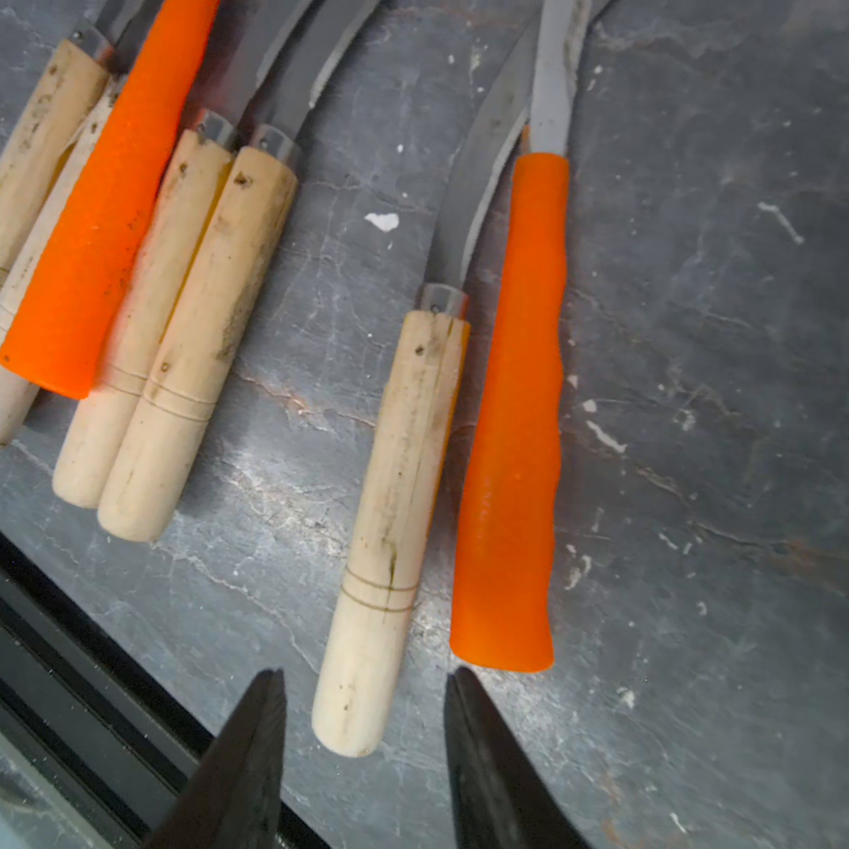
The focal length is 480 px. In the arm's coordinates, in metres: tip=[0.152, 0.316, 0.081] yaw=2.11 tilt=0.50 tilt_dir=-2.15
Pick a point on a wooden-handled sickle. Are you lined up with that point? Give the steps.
Wooden-handled sickle: at (391, 500)
Where the gripper would land: (409, 598)
Offset right in the image ≈ -0.006 m
Offset up in the image ≈ 0.028 m
Image right, in the arm's axes = (cos(yaw), sin(yaw)) = (cos(2.11), sin(2.11)) = (-0.513, 0.858)
Image up, in the arm's axes = (-sin(yaw), cos(yaw)) = (-0.858, -0.513)
Move = offset right × image right + offset up × image up = -0.006 × (-0.513, 0.858) + 0.028 × (-0.858, -0.513) = (-0.021, -0.020) m
Goal = tip + move = (0.152, 0.316) + (-0.021, -0.020) = (0.131, 0.296) m
Distance to move = √((-0.021)² + (-0.020)²) = 0.029 m
Lined up (within 0.02 m)? 0.029 ≥ 0.02, so no
